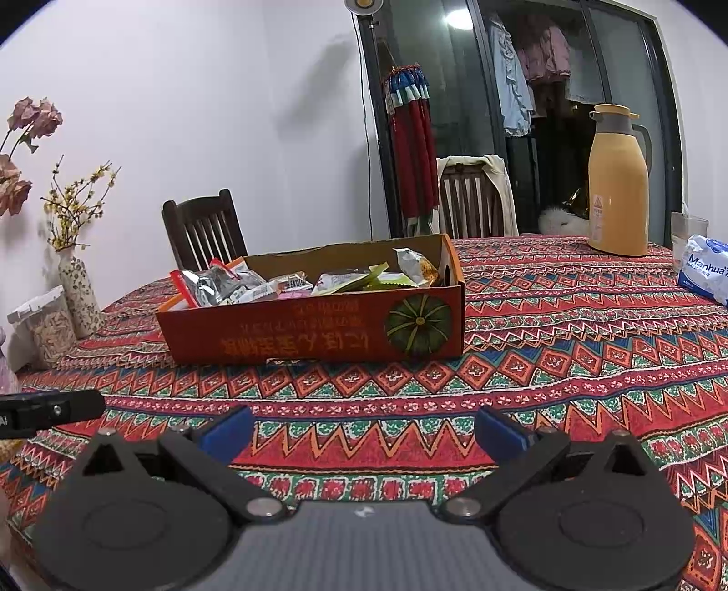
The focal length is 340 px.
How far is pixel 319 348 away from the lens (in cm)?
31.6

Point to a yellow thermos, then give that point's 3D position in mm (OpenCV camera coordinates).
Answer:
[618, 182], at (487, -282, 469)

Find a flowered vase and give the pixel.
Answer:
(80,290)

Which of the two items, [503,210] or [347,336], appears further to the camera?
[503,210]

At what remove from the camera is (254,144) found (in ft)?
4.98

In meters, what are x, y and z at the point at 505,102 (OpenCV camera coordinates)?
(1.004, -1.616, 1.876)

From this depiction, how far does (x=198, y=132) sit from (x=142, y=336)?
3.380 ft

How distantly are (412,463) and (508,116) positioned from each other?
8.494ft

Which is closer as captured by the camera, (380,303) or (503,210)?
(380,303)

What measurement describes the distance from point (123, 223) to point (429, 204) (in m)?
1.31

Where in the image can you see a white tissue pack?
(705, 268)

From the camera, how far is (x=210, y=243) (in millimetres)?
1151

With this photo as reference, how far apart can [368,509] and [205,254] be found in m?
1.24

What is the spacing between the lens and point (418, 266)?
39.8cm

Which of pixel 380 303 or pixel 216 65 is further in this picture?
pixel 216 65

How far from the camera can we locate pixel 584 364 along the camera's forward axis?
25.4cm

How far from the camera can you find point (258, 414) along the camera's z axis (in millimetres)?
265

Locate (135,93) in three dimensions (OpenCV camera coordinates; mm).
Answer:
(-729, -748, 689)

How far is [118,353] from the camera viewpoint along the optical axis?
42.6cm

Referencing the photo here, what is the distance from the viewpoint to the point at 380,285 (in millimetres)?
318
